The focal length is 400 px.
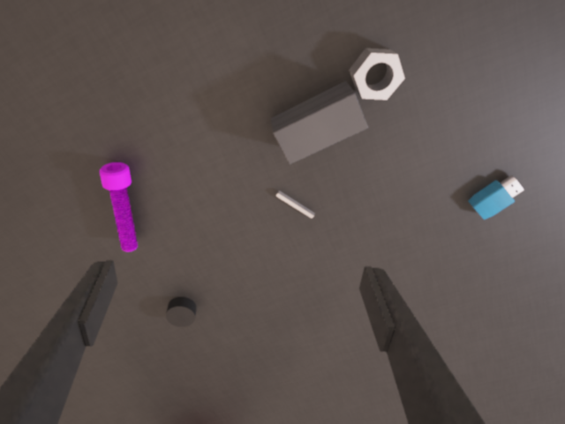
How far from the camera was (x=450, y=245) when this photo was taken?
1.077 feet

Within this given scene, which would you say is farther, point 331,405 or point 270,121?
point 331,405

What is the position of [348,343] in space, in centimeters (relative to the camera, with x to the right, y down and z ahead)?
(6.1, 12.3, 38.5)

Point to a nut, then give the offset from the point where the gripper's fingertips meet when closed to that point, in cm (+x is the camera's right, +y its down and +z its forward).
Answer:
(387,81), offset (7.3, -9.3, 14.3)

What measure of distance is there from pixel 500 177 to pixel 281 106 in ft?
0.54

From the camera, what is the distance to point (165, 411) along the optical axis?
16.86 inches

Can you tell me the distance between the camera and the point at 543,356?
41.3 centimetres

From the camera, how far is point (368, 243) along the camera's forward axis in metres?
0.32

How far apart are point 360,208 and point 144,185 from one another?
0.516 ft

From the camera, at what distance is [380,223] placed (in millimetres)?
311

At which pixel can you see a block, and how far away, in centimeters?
(319, 122), 23.7 centimeters

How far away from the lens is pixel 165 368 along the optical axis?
1.278 ft

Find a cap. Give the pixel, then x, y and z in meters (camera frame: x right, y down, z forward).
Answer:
(181, 312), at (-0.085, 0.084, 0.333)

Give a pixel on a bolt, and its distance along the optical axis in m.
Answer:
(121, 202), 0.269 m

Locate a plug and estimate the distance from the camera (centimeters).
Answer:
(495, 197), 29.4 centimeters

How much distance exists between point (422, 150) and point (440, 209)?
5.4 centimetres

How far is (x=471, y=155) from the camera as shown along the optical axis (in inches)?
11.26

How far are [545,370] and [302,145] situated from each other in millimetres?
367

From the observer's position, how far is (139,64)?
0.23m

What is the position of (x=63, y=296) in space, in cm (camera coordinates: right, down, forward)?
(-18.6, 7.1, 32.9)
